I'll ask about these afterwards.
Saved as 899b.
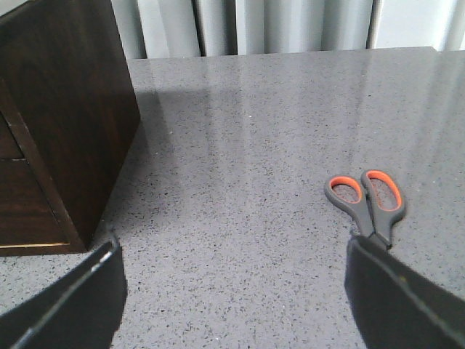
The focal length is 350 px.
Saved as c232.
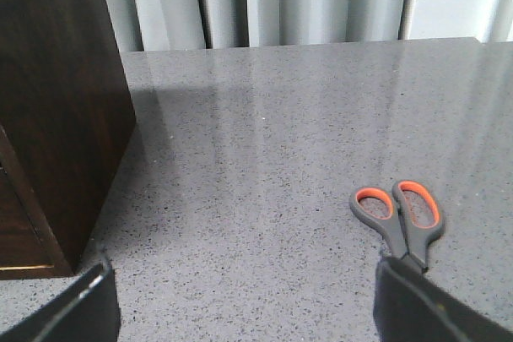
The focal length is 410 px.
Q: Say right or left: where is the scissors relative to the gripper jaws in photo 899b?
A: right
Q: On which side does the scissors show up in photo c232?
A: right
